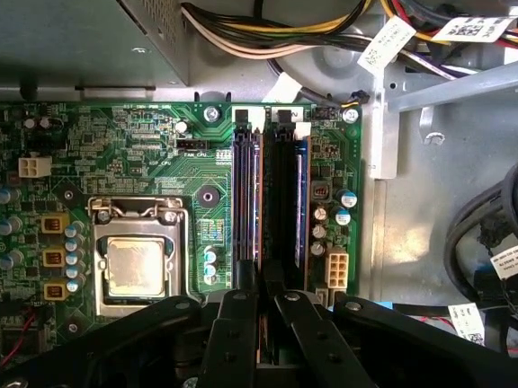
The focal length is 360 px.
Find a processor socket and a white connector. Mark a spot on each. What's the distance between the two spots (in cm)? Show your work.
Processor socket: at (134, 266), depth ≈ 18.9 cm
White connector: at (336, 271), depth ≈ 18.2 cm
Offset across the image ≈ 10.6 cm
Depth offset = 18.9 − 18.2 = 0.7 cm
Total distance = √(offset across the image² + depth offset²) = √(10.6² + 0.7²) = 10.6 cm
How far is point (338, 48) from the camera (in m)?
0.193
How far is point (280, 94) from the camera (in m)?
0.187
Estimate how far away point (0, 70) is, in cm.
15.3
